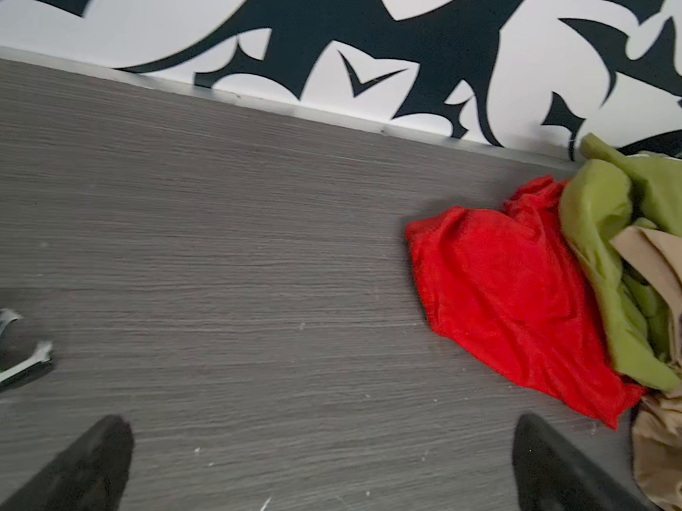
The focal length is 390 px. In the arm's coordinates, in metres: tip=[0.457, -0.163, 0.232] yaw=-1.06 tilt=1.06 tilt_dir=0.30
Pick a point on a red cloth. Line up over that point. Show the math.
Red cloth: pixel (507, 297)
Spot straight below the gripper: (197, 467)
Gap right in the picture ≈ 0.277 m
Gap up in the picture ≈ 0.135 m
Picture right, in the arm's axes = (cos(yaw), sin(yaw)) = (cos(-1.06), sin(-1.06)) = (0.489, -0.872)
Picture up, in the arm's axes = (-sin(yaw), cos(yaw)) = (0.872, 0.489)
Move = gap right × picture right + gap up × picture up = 0.277 × (0.489, -0.872) + 0.135 × (0.872, 0.489) = (0.253, -0.176) m
Target = tip + move = (0.457, -0.163) + (0.253, -0.176) = (0.710, -0.339) m
Length of the move = √(0.253² + (-0.176)²) = 0.308 m
Lined up to begin with (within 0.02 m)? 0.308 ≥ 0.02, so no
